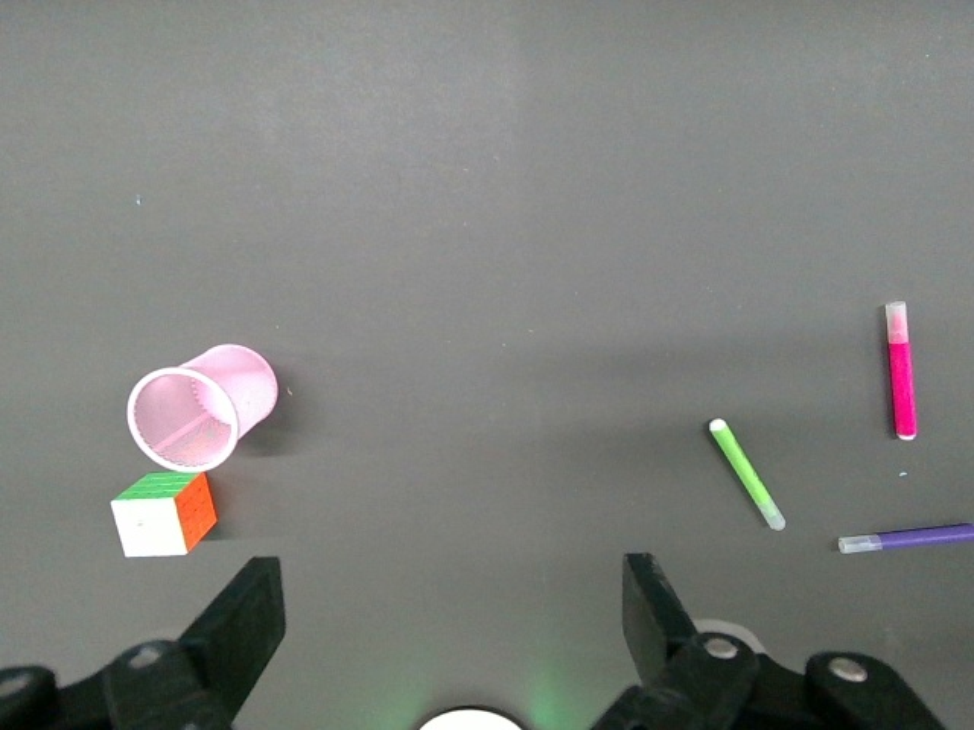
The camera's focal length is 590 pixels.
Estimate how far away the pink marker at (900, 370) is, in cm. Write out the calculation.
Actual span ≈ 12.9 cm
Edges: (894, 301), (907, 438)
Apparent span = √((907 − 894)² + (438 − 301)²) = 138 px
Depth = focal length × actual span ÷ apparent span = 590 × 12.9 ÷ 138 = 55.2 cm
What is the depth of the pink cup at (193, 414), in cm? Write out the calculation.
Actual span ≈ 12.5 cm
Edges: (135, 439), (276, 381)
Apparent span = √((276 − 135)² + (439 − 381)²) = 152 px
Depth = focal length × actual span ÷ apparent span = 590 × 12.5 ÷ 152 = 48.5 cm
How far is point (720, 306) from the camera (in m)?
0.524
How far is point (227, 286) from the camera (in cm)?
53.7
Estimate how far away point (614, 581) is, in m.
0.606
